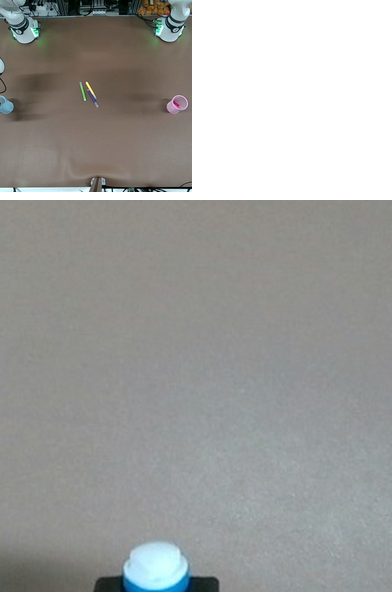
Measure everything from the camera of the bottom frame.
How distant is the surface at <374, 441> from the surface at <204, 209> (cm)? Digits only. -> 14.3
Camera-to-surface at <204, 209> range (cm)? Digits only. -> 32.4
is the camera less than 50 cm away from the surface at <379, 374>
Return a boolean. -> true
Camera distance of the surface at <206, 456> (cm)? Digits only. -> 29.6
